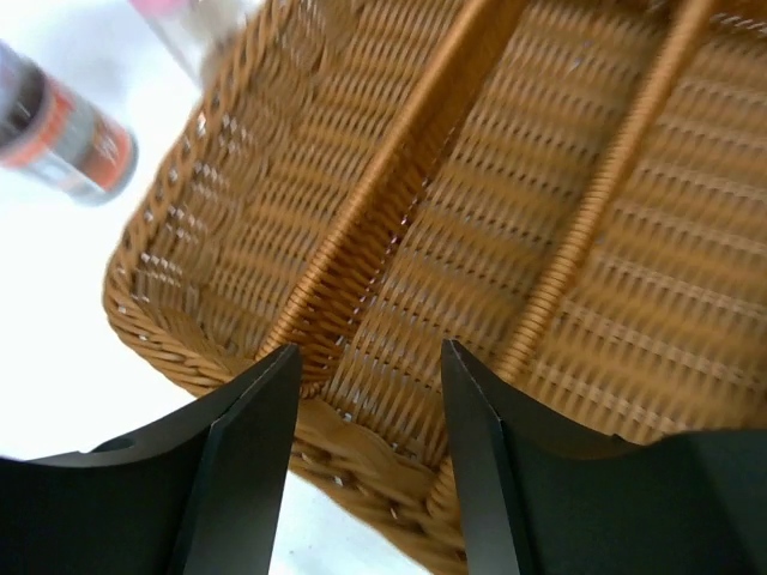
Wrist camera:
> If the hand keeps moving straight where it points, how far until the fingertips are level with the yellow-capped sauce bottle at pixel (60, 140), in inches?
6.3 in
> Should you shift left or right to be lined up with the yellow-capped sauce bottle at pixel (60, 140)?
Left
